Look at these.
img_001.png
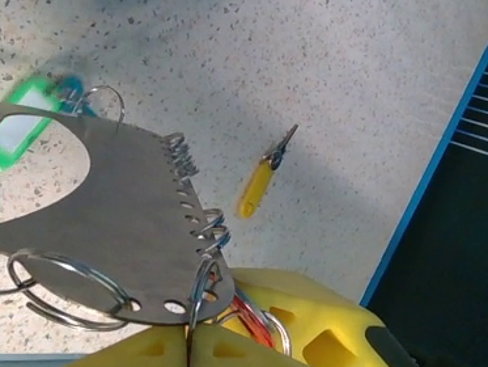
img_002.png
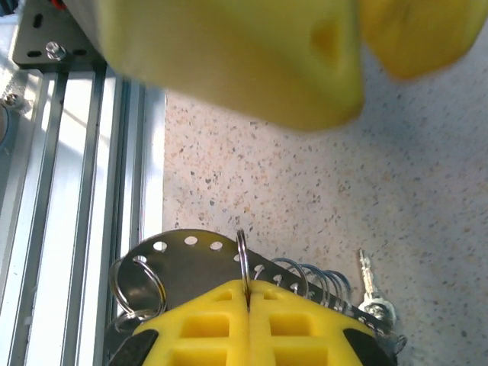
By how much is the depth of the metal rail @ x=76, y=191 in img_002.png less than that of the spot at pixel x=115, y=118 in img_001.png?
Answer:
0.056 metres
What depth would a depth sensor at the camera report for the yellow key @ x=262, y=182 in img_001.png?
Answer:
Roughly 0.396 metres
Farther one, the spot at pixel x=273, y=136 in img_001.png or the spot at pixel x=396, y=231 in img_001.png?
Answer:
The spot at pixel x=396, y=231 in img_001.png
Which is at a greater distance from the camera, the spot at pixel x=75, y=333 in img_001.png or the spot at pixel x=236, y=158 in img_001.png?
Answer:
The spot at pixel x=236, y=158 in img_001.png
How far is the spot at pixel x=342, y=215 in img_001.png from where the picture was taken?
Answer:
Roughly 0.549 metres
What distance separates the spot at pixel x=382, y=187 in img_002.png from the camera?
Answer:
Roughly 0.217 metres
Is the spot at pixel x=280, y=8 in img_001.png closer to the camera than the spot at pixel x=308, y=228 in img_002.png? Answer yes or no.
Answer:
No
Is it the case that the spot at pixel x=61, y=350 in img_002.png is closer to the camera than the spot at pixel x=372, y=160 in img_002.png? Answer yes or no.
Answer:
Yes
